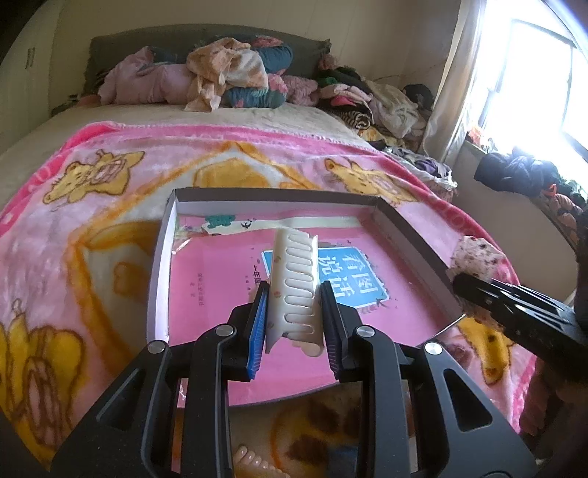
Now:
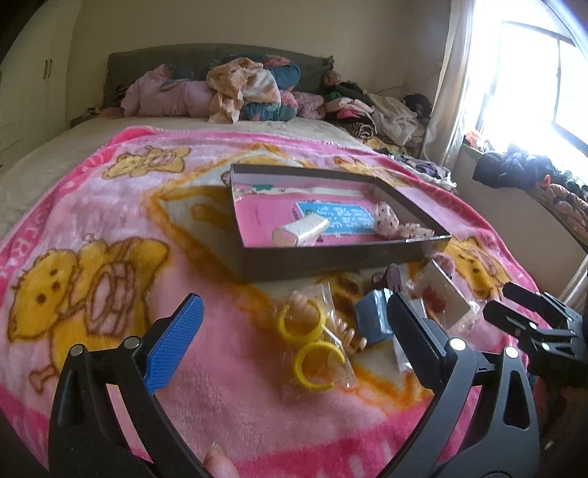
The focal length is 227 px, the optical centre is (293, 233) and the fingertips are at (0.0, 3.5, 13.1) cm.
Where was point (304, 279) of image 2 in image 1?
[257, 421]
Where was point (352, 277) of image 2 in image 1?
[332, 398]
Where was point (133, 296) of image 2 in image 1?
[60, 414]
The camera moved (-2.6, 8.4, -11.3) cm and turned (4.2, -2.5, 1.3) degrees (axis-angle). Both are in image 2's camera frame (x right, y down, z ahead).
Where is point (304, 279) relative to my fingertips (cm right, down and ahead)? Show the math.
Match in image 1: (257, 421)
Lens distortion: too large to triangulate
Depth by eye ≈ 21.9 cm
Right of the camera = (x − centre x) × depth / focal length = (304 − 293) × 21.9 / 227 = 1.1 cm
Down from the camera = (y − centre y) × depth / focal length = (279 − 233) × 21.9 / 227 = 4.4 cm
From the fingertips = (right, down, depth) − fingertips = (1.1, 4.4, 21.9) − (0.0, 3.5, 13.1) = (1.1, 0.9, 8.8) cm
Between the fingers? no
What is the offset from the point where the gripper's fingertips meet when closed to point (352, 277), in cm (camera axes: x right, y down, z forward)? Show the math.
Match in image 1: (332, 398)
Lens distortion: too large to triangulate
Depth by eye ≈ 23.3 cm
Right of the camera ≈ 6.3 cm
Down from the camera ≈ 4.6 cm
From the fingertips = (right, down, depth) − fingertips = (6.3, 4.6, 23.3) − (0.0, 3.5, 13.1) = (6.3, 1.1, 10.2) cm
Between the fingers? no
